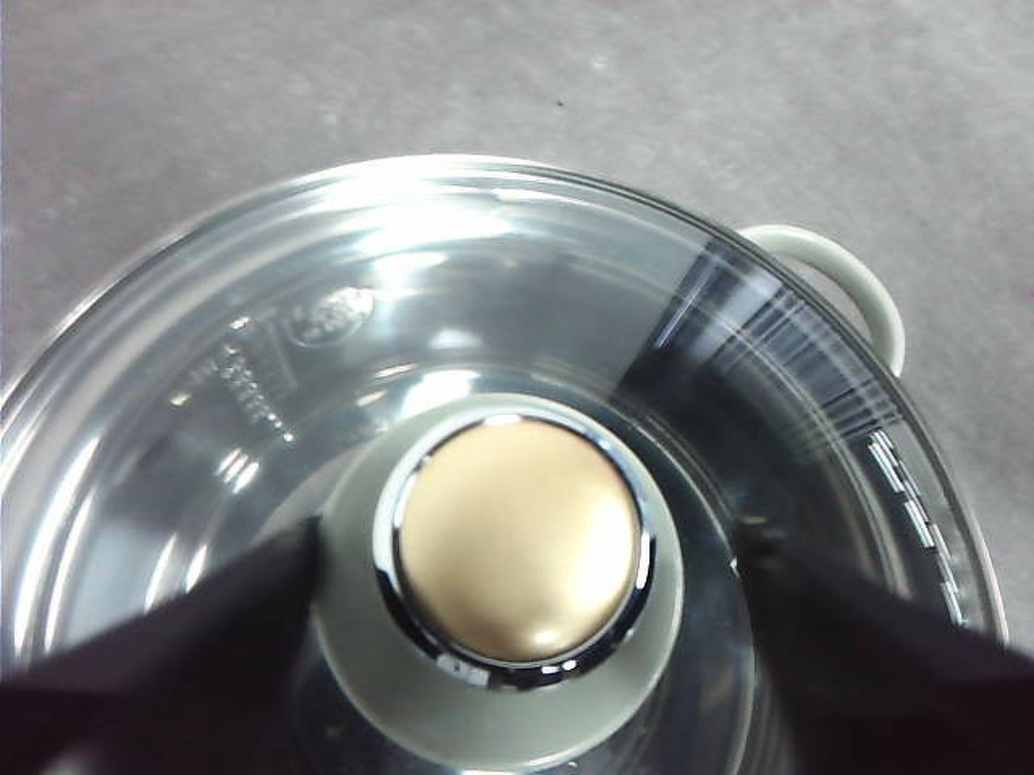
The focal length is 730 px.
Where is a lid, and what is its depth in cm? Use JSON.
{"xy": [361, 297], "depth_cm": 21.5}
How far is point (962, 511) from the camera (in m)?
0.189
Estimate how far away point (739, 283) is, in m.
0.212
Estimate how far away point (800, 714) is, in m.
0.106
